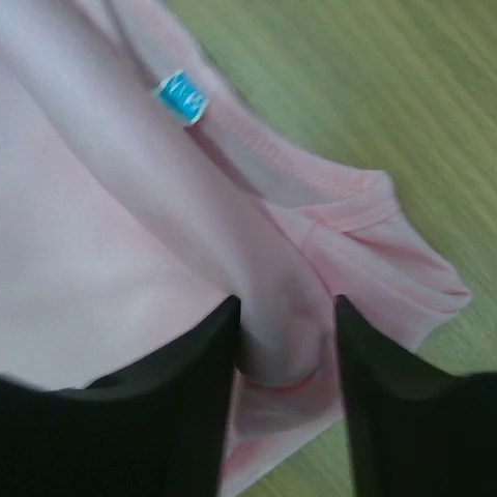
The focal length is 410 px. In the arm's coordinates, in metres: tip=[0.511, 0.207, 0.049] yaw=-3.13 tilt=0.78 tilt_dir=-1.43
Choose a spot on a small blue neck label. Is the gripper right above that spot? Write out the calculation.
Small blue neck label: pixel (185, 100)
Going straight down, the gripper lands at: (290, 297)
Gap right in the picture ≈ -0.041 m
Gap up in the picture ≈ 0.078 m
Picture right, in the arm's axes = (cos(yaw), sin(yaw)) = (cos(-3.13), sin(-3.13)) = (-1.000, -0.012)
Picture up, in the arm's axes = (-sin(yaw), cos(yaw)) = (0.012, -1.000)
Move = gap right * picture right + gap up * picture up = -0.041 * (-1.000, -0.012) + 0.078 * (0.012, -1.000) = (0.042, -0.078) m
New position = tip + move = (0.511, 0.207) + (0.042, -0.078) = (0.553, 0.129) m
Length of the move = sqrt(0.042^2 + (-0.078)^2) = 0.089 m
Lined up (within 0.02 m)? 0.089 >= 0.02, so no
